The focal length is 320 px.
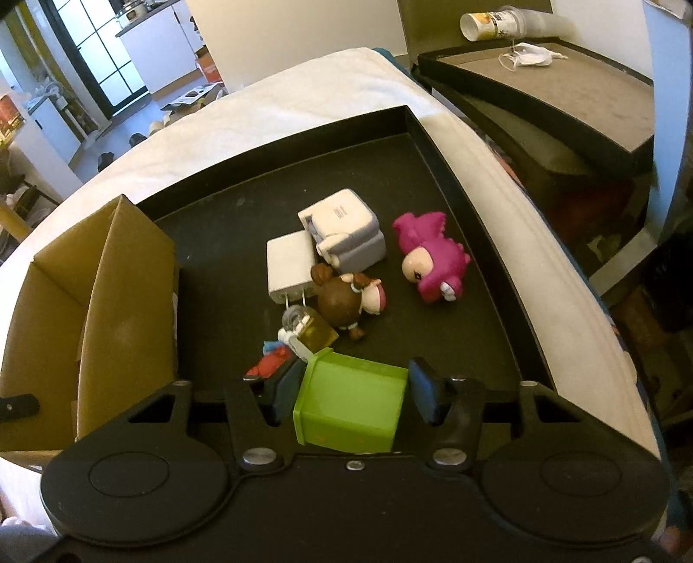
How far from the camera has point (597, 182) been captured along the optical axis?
26.2cm

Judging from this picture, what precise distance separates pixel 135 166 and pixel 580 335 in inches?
24.29

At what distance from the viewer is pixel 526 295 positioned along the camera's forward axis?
0.19m

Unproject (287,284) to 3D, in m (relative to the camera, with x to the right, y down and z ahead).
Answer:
(-0.046, 0.000, 0.213)

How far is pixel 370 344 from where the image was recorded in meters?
0.20

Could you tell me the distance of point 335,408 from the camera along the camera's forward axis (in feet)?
0.40

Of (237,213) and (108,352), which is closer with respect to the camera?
(108,352)

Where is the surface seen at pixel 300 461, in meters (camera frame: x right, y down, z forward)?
(-0.011, 0.034, 0.054)

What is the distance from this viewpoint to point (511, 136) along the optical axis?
0.30m

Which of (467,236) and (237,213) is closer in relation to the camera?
(467,236)

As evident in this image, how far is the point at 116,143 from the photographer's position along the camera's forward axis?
1684 millimetres

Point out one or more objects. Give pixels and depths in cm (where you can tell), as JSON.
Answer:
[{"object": "green open cube", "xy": [351, 407], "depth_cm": 12.1}, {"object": "face mask", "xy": [528, 59], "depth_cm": 38.7}, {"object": "black tray", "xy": [433, 143]}, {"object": "dark side table", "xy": [563, 100], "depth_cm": 32.6}, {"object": "white charger", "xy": [287, 264], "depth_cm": 22.2}, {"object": "small bottle", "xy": [312, 331], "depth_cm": 18.6}]

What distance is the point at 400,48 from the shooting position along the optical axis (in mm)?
1224

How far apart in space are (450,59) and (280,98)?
0.27 m

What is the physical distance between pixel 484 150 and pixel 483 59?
0.32 metres

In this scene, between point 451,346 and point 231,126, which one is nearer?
point 451,346

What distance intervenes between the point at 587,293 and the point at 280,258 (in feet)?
0.72

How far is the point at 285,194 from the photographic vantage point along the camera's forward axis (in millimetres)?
288
